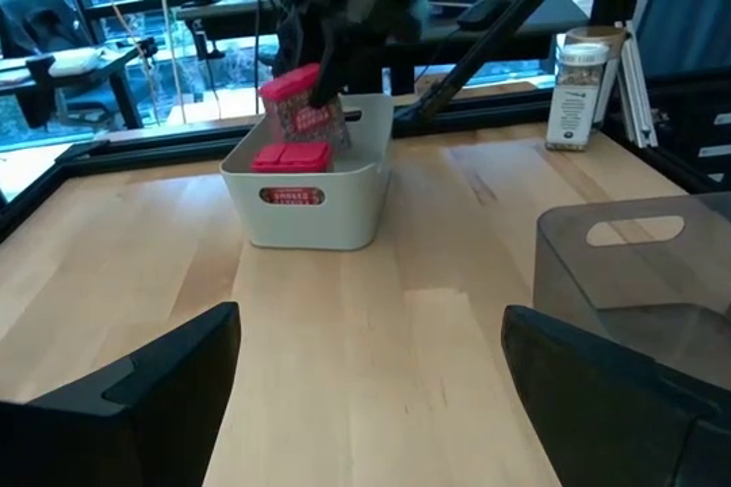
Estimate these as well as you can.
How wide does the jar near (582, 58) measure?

4.3 cm

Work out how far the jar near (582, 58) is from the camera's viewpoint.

44.6 cm

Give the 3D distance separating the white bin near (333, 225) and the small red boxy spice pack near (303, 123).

10.4 cm

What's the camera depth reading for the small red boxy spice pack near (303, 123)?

40.1 cm

